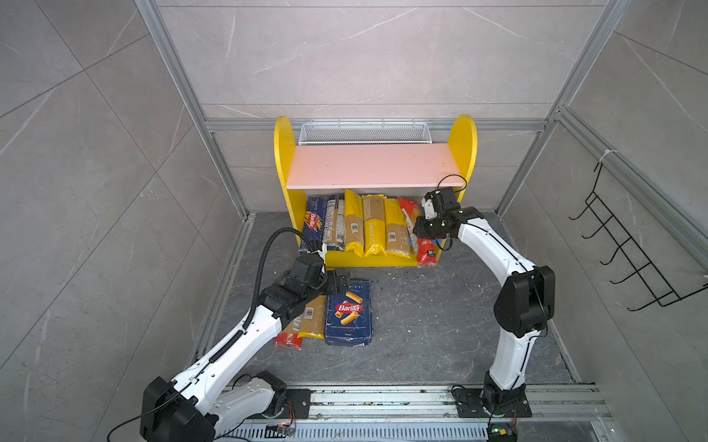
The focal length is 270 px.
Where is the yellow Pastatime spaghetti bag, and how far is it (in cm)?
(374, 206), 102.3 cm
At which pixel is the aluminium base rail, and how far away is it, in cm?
(335, 407), 76.0 cm
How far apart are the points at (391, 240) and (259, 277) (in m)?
0.480
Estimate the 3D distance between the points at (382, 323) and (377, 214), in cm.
38.5
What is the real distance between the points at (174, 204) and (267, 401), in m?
0.623
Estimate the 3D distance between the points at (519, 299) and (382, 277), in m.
0.556
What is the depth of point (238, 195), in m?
1.166
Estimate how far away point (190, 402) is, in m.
0.391
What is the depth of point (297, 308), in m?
0.551
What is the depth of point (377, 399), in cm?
76.5
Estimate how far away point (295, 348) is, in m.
0.839
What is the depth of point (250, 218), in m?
1.237
